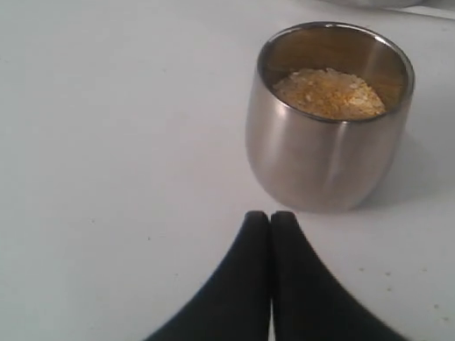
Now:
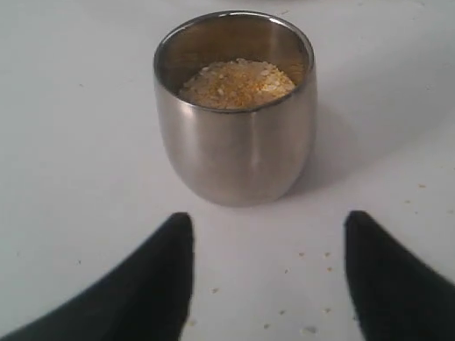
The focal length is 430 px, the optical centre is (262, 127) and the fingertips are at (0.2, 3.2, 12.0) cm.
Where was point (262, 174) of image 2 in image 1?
[338, 185]
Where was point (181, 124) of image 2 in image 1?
[271, 122]
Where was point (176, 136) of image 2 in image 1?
[262, 133]
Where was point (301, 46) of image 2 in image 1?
[402, 69]
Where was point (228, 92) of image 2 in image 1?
[315, 100]
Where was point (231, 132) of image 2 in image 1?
[319, 139]
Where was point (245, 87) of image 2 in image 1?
[333, 97]
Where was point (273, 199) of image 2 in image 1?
[342, 210]
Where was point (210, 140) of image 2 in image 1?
[297, 143]
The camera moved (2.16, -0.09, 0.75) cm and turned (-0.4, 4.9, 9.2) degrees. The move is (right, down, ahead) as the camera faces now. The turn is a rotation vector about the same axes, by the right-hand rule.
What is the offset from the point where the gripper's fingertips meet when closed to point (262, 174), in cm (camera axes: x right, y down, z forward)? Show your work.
In image 1: (338, 185)
Lens distortion: small
Corrected for the turn = (338, 185) rotated by (0.4, -4.9, -9.2) degrees = (309, 171)
Disparity in x = 309 - 262 = 47 px
Pixels from centre = 309 - 262 = 47 px
Depth = (focal length * move right - pixels from centre * move ahead) / disparity = (430 * 2.16 - 47 * 0.75) / 47 = (928.8 - 35.25) / 47 = 893.55 / 47 = 19.0 cm
Right of the camera = (x - centre x) * depth / focal length = (262 - 262) * 19.0 / 430 = 0.0 cm
Down from the camera = (y - centre y) * depth / focal length = (174 - 127) * 19.0 / 430 = 2.1 cm
Offset = (right, down, depth) - fingertips = (0.0, 2.1, 19.0) - (0.2, 3.2, 12.0) = (-0.2, -1.1, 7.0) cm
Would the fingertips close on that exact spot? no
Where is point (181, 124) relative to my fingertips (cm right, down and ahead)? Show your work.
In image 1: (271, 122)
Lens distortion: small
Corrected for the turn = (271, 122) rotated by (0.4, -4.9, -9.2) degrees = (233, 121)
Disparity in x = 233 - 181 = 52 px
Pixels from centre = 233 - 262 = -29 px
Depth = (focal length * move right - pixels from centre * move ahead) / disparity = (430 * 2.16 - (-29) * 0.75) / 52 = (928.8 - (-21.75)) / 52 = 950.55 / 52 = 18.3 cm
Right of the camera = (x - centre x) * depth / focal length = (181 - 262) * 18.3 / 430 = -3.4 cm
Down from the camera = (y - centre y) * depth / focal length = (124 - 127) * 18.3 / 430 = -0.1 cm
Offset = (right, down, depth) - fingertips = (-3.4, -0.1, 18.3) - (0.2, 3.2, 12.0) = (-3.6, -3.3, 6.3) cm
Would the fingertips close on that exact spot? no
